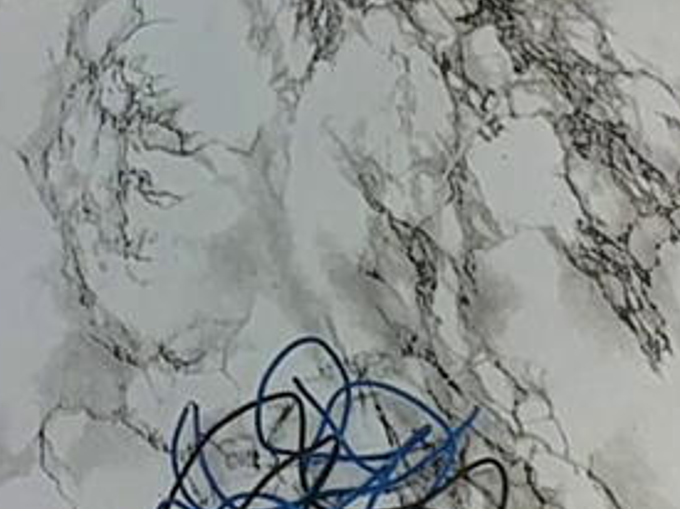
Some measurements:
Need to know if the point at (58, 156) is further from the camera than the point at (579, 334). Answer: yes
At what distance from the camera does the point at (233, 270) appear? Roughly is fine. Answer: 34 centimetres
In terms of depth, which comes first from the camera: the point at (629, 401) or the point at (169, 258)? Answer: the point at (629, 401)
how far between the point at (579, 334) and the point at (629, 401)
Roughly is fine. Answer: 3 centimetres
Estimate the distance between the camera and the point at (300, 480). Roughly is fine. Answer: 29 centimetres
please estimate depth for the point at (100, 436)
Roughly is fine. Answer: 31 centimetres
